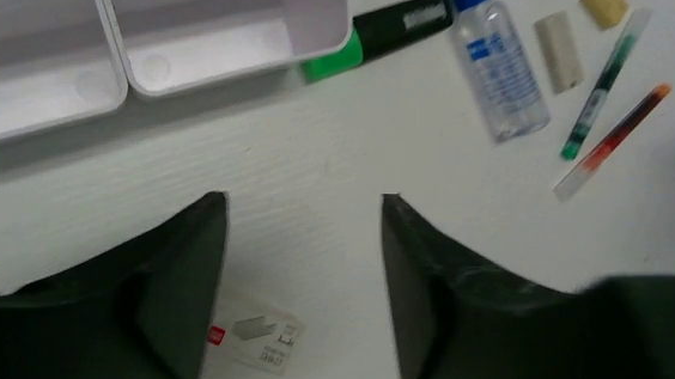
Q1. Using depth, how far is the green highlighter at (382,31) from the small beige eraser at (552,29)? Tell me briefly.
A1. ~14 centimetres

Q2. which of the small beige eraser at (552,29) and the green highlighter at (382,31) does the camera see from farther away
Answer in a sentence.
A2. The small beige eraser is the more distant one.

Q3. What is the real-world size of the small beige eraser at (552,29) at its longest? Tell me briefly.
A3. About 5 centimetres.

